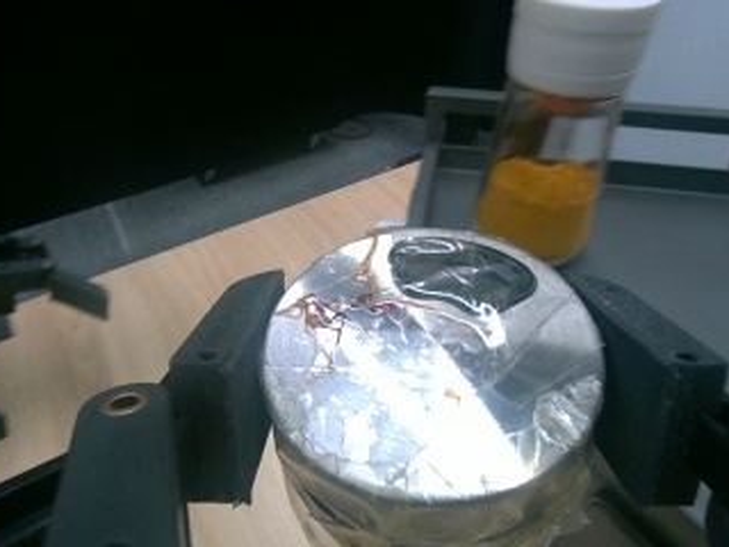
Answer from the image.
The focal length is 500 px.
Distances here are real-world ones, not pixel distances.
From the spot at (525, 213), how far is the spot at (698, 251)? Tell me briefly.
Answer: I'd say 12.0 centimetres.
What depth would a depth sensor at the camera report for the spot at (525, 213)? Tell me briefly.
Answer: Approximately 23.5 centimetres.
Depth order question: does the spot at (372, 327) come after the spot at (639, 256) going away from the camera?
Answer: Nope.
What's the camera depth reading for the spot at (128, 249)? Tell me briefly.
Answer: Maybe 144.1 centimetres.
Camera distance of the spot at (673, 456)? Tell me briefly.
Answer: Close to 6.9 centimetres.
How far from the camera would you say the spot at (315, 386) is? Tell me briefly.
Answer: Looks like 7.2 centimetres.
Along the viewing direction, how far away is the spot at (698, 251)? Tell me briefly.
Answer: That's 27.4 centimetres.
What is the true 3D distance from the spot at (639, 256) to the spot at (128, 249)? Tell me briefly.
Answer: Around 143.6 centimetres, point to point.
